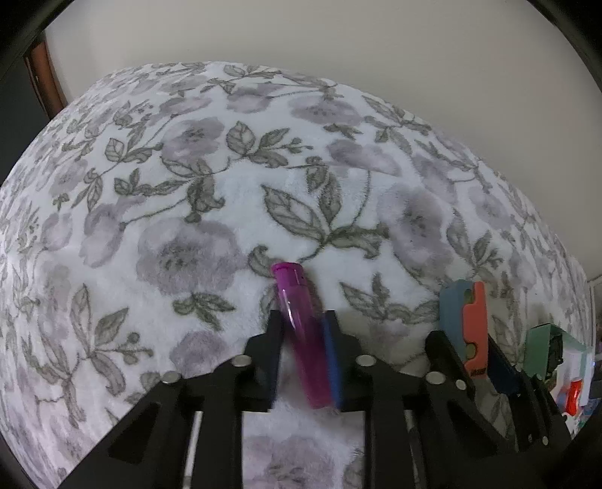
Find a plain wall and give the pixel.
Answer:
[339,45]

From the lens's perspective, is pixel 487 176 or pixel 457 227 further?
pixel 487 176

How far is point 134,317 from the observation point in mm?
112

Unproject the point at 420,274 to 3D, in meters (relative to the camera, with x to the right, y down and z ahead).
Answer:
(0.083, 0.011, 0.144)

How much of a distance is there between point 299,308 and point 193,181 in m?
0.120

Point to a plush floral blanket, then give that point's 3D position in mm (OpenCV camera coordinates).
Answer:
(188, 181), at (-84, -58, 153)

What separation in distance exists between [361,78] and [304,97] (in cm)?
10.2

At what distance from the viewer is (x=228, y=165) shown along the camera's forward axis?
0.530 feet

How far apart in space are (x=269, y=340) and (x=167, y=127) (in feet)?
0.727

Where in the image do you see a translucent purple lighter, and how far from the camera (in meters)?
(299, 331), 0.112 meters

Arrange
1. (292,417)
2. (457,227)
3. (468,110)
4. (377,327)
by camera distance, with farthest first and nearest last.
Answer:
(468,110) → (457,227) → (377,327) → (292,417)

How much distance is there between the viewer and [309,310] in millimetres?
117

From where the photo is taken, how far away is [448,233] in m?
0.160

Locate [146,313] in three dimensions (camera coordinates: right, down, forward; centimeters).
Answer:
(-9.2, 3.3, 11.4)

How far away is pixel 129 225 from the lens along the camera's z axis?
0.134m

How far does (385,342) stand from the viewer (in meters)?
0.125

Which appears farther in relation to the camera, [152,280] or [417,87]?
[417,87]

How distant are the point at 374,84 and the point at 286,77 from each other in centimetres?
11.7

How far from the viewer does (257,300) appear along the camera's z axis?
0.127m

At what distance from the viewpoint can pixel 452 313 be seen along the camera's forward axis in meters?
0.122
